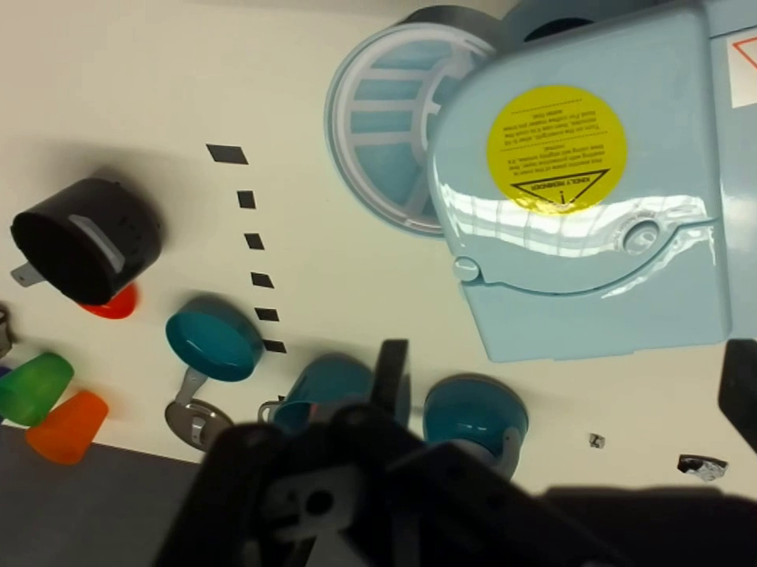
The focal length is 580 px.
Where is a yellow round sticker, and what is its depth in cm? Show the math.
Pixel: (558, 138)
Opposite edges: (487, 150), (627, 150)
Span in the image = 627 − 487 = 140 px
True span ≈ 6.4 cm
Distance = focal length × true span / span in the image = 580 × 6.4 / 140 = 26.5 cm
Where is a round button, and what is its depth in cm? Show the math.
Pixel: (642, 235)
Opposite edges: (624, 248), (658, 226)
Span in the image = √((658 − 624)² + (248 − 226)²) = 40 px
True span ≈ 1.9 cm
Distance = focal length × true span / span in the image = 580 × 1.9 / 40 = 27.6 cm
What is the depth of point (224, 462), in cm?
10.1
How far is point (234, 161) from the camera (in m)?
0.563
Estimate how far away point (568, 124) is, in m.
0.259
